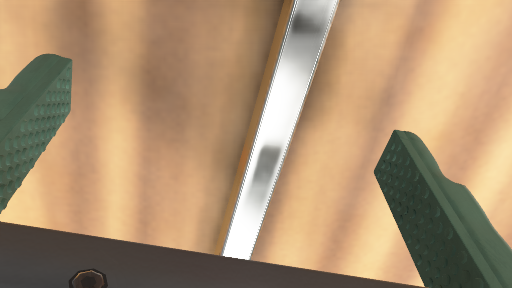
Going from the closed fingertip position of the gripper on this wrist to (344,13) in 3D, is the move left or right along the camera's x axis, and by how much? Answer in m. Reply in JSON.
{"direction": "right", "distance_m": 0.040}

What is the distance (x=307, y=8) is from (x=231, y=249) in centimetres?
11.5

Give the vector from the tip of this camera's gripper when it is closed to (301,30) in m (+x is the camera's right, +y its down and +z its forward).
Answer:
(0.022, -0.031, -0.003)

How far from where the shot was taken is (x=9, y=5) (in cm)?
15.8

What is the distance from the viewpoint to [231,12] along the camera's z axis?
0.163m

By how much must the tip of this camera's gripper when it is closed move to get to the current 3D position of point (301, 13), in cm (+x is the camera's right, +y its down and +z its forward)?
(2.2, -3.5, -0.7)

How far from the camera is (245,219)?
0.194 m

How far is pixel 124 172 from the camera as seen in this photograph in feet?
0.656

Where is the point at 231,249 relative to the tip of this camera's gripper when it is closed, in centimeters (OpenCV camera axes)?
(-0.5, 5.8, 5.2)

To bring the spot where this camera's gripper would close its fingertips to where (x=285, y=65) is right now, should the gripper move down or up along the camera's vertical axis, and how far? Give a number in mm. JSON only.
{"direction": "up", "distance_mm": 20}

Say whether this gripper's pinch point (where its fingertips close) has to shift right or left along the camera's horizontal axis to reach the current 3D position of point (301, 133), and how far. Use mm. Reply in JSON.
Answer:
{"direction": "right", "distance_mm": 27}

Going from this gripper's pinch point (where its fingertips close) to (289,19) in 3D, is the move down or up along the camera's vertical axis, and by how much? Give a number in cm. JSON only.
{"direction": "up", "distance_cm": 3.4}

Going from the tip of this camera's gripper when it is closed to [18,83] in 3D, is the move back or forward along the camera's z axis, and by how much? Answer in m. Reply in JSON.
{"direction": "back", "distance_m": 0.035}

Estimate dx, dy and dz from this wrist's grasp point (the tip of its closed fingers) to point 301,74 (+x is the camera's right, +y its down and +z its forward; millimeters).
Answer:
(23, -17, 5)

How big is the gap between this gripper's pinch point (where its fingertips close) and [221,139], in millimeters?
42

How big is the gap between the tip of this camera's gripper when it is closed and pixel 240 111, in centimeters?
3.3

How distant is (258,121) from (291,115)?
13 millimetres

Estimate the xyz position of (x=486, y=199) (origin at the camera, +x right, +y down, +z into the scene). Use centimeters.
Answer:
(11.5, 2.8, 21.7)

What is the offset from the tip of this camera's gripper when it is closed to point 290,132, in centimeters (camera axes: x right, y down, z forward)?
(2.0, 0.4, 1.8)

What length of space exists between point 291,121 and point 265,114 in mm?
11
